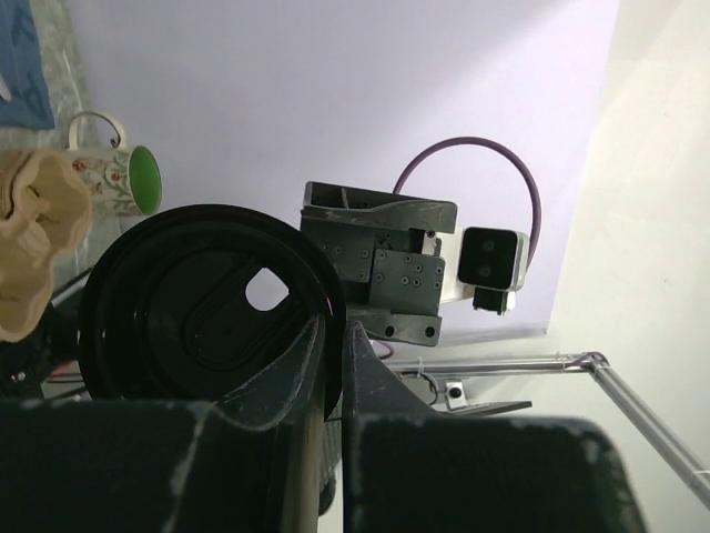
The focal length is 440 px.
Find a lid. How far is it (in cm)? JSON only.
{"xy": [211, 323], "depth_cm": 15.9}
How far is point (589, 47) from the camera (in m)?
0.72
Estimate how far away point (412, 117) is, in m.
0.75
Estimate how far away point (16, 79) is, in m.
0.53
